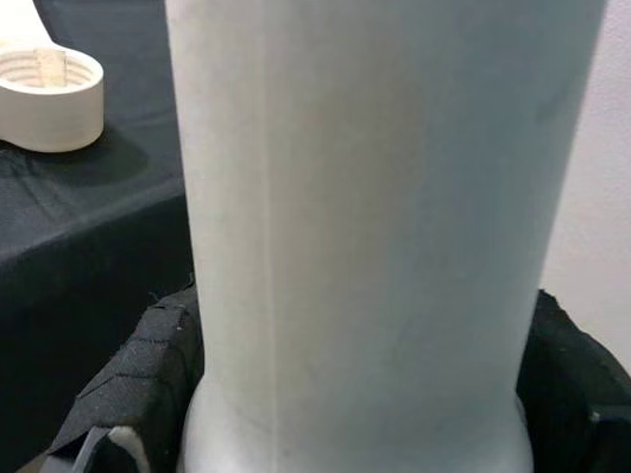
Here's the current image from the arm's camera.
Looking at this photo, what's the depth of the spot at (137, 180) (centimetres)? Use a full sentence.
Measured from the camera, the spot at (137, 180) is 25.9 centimetres away.
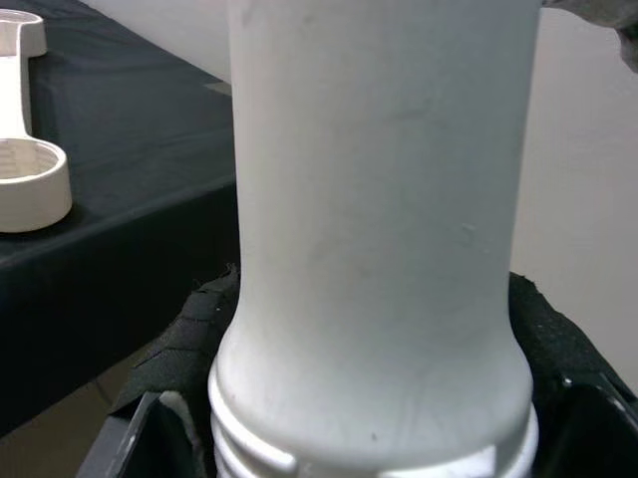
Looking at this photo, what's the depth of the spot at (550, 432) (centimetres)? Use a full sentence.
Measured from the camera, the spot at (550, 432) is 6.4 centimetres away.
